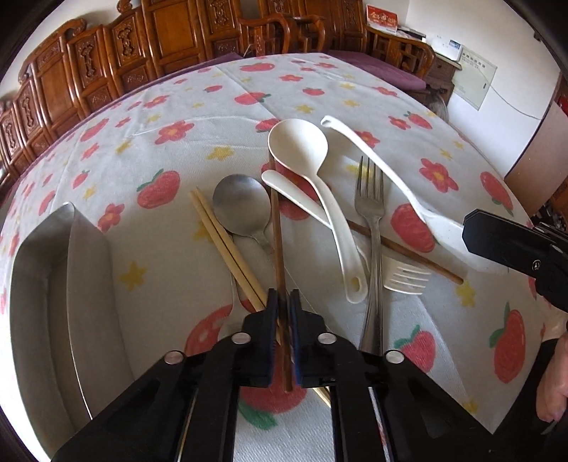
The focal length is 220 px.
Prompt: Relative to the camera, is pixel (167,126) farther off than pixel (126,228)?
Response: yes

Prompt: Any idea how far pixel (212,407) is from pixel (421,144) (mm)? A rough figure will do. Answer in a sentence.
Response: The distance separating pixel (212,407) and pixel (421,144) is roughly 326 millimeters.

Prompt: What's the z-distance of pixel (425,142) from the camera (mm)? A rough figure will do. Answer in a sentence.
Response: By my estimate, pixel (425,142) is 232 millimeters from the camera.

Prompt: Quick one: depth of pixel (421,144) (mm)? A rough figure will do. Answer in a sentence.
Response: The camera is separated from pixel (421,144) by 228 millimeters.

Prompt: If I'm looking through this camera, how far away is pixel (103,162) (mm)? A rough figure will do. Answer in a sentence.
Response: Measured from the camera, pixel (103,162) is 213 millimeters away.

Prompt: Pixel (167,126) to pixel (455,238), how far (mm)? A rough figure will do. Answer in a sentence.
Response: The vector from pixel (167,126) to pixel (455,238) has a length of 332 millimeters.

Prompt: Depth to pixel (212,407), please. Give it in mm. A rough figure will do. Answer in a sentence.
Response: The depth of pixel (212,407) is 46 millimeters.

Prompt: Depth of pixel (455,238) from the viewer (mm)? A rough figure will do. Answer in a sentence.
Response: The distance from the camera to pixel (455,238) comes out to 77 millimeters.

